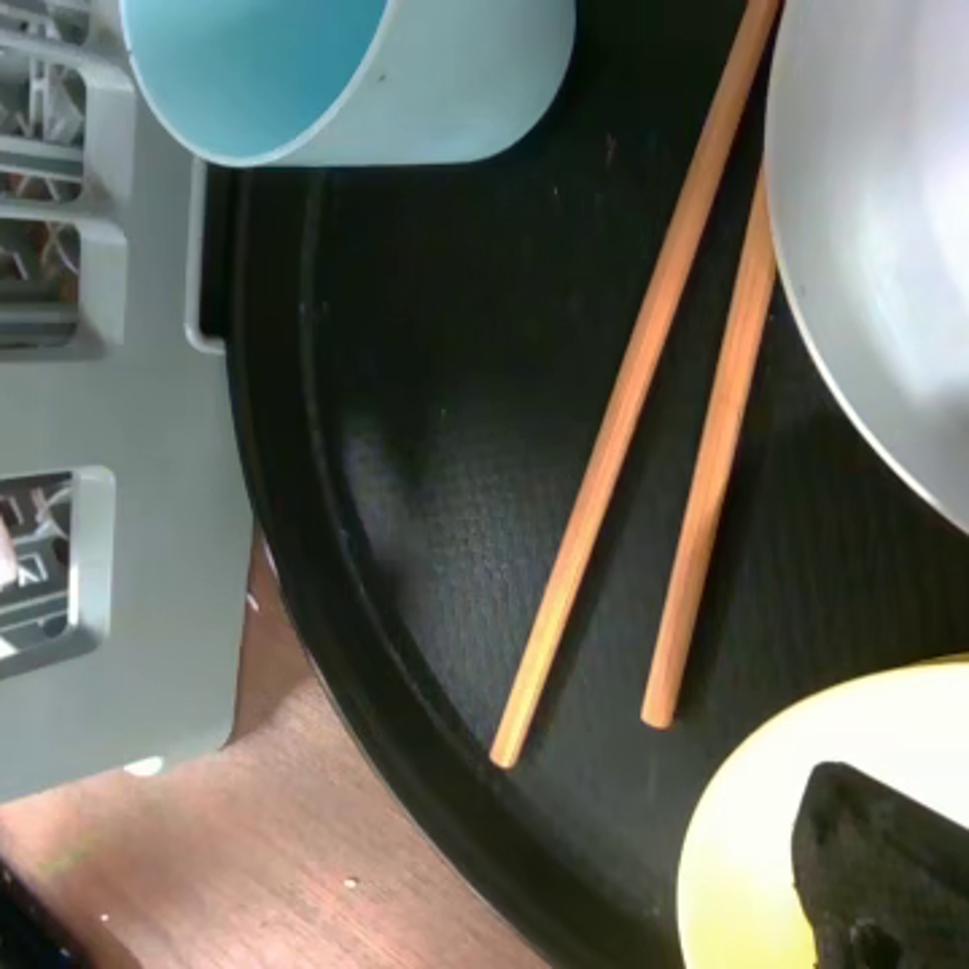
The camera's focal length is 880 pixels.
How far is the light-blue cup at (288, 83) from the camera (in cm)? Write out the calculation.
Actual span ≈ 9.6 cm
Endpoints: (141, 83), (558, 83)
Span in pixels = 558 - 141 = 417 px
Distance from the camera = focal length · actual span / span in pixels = 880 · 9.6 / 417 = 20.3 cm
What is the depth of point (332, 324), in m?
0.274
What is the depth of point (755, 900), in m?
0.181
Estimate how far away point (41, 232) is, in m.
0.358
